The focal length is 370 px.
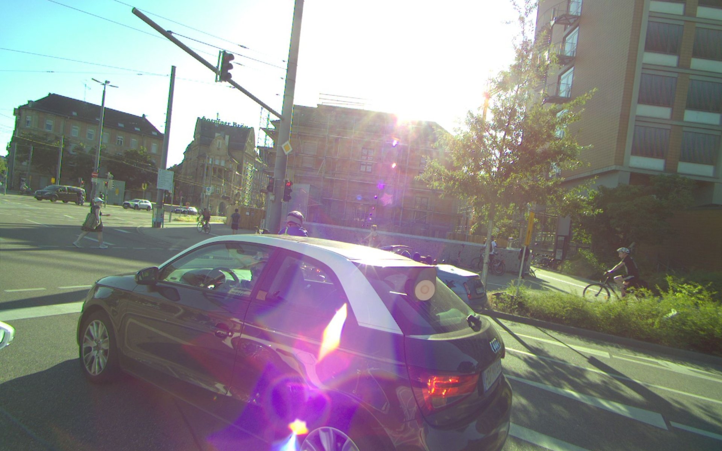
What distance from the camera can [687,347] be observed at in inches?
302

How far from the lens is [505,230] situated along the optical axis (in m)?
45.0

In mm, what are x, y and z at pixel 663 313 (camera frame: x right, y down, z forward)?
(6570, 1629, 8093)

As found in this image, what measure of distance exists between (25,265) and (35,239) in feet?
19.3

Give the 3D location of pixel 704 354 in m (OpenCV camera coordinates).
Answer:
(6.81, 2.28, 7.40)

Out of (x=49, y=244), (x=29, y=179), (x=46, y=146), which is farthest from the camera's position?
(x=46, y=146)

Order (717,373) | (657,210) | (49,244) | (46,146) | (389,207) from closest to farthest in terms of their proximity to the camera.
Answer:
(717,373) → (49,244) → (657,210) → (389,207) → (46,146)

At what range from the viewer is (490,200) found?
9544 mm

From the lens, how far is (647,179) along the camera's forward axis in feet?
89.0

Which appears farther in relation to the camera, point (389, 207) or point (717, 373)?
point (389, 207)

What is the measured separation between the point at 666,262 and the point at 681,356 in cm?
2376

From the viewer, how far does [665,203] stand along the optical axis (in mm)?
21659

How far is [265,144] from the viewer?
3988 centimetres

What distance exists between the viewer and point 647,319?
827 cm

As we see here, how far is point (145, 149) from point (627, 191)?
82842mm

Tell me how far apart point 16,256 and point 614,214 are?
2821 cm

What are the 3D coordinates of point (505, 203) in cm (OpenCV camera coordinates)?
(360, -78, 934)

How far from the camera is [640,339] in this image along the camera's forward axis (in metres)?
8.05

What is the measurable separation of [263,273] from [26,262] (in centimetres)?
752

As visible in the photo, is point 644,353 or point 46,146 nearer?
point 644,353

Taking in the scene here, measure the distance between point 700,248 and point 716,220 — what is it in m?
1.89

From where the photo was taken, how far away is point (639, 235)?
2425cm

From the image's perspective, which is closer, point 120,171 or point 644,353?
point 644,353
